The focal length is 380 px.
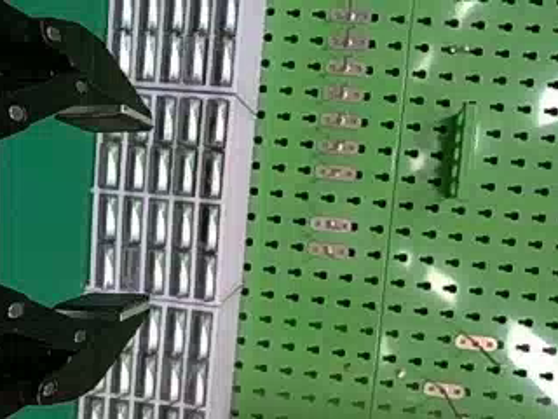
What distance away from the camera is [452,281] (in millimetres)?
694

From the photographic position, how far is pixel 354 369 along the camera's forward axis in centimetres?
72.8

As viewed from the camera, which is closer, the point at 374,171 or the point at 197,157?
the point at 197,157

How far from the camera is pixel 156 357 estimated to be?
0.615 meters

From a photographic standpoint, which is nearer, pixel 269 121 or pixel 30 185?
pixel 30 185

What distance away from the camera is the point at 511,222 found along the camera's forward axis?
673 millimetres

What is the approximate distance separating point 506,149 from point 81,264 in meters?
0.771

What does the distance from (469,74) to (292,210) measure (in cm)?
42.4

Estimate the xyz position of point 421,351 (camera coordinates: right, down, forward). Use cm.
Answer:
(27.7, 27.8, 70.8)

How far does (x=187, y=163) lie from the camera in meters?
0.597

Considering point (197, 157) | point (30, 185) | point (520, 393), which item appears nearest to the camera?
point (30, 185)

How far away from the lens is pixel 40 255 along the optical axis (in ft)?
1.788

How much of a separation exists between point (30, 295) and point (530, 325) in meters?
0.849

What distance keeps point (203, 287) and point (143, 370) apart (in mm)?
169

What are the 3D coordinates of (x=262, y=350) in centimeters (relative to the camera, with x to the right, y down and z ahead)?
(-3.2, 28.1, 75.6)

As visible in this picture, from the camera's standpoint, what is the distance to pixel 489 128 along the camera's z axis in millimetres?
676

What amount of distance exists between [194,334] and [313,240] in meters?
0.273

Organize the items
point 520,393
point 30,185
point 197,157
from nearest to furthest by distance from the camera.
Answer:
point 30,185, point 197,157, point 520,393

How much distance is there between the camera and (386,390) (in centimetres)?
72.0

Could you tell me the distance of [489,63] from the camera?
673 mm

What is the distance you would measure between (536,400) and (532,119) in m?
0.540

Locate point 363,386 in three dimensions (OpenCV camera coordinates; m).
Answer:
(0.167, 0.351, 0.727)

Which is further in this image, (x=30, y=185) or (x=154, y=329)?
(x=154, y=329)
